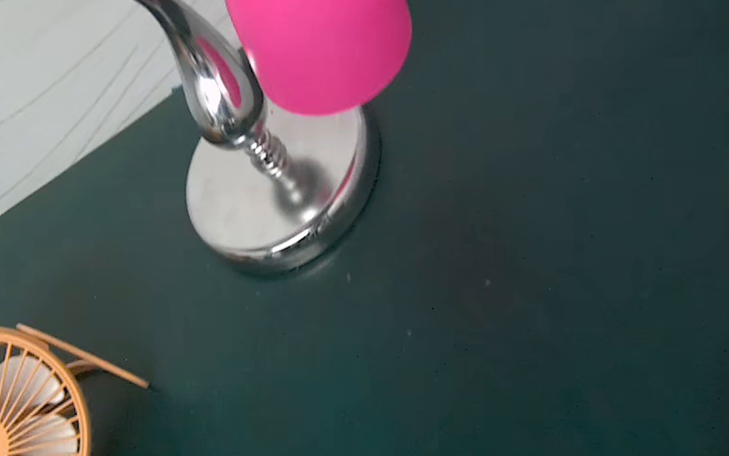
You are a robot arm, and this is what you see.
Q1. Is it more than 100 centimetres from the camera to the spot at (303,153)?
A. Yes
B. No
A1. B. No

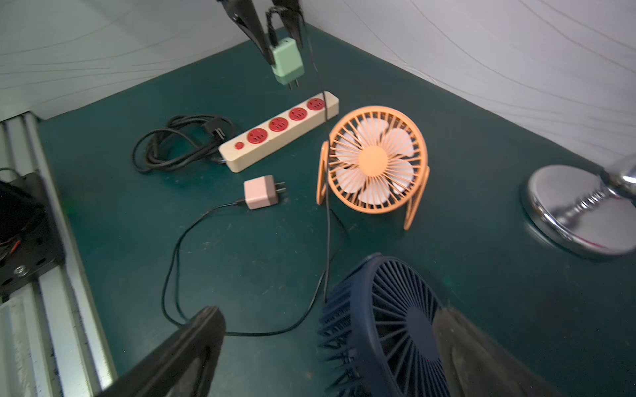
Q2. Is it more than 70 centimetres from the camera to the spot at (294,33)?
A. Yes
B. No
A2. B. No

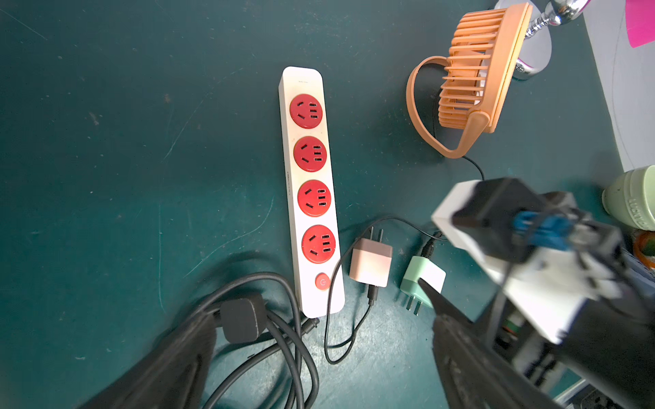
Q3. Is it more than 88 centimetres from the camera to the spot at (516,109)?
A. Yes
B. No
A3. B. No

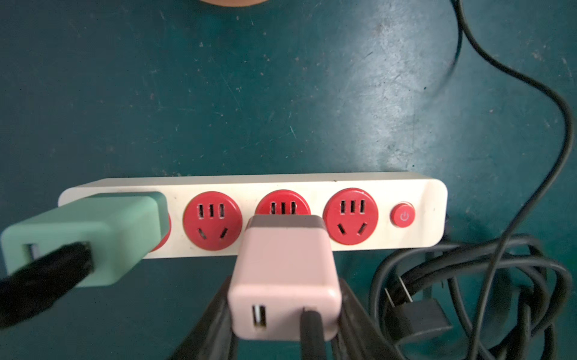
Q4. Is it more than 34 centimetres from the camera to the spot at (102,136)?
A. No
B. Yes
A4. A. No

